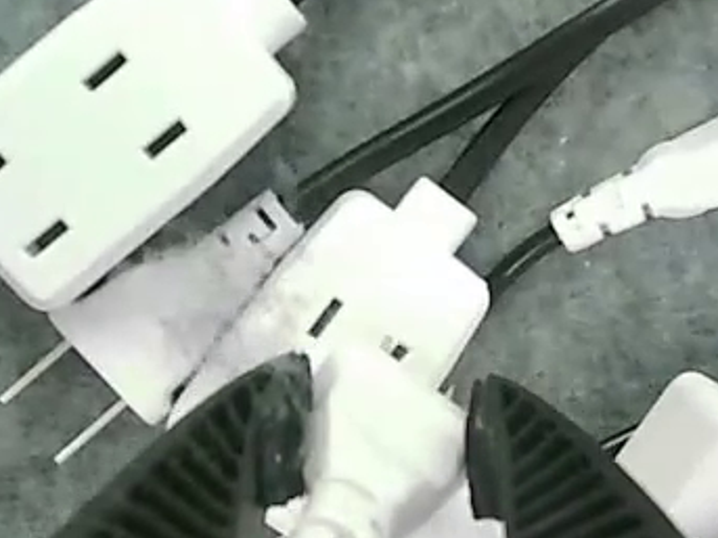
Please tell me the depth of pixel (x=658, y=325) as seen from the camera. 16.0 cm
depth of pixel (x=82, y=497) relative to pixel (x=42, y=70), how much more 3.2 cm
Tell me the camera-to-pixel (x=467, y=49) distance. 15.2 cm
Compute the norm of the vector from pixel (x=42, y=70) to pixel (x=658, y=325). 10.6 cm
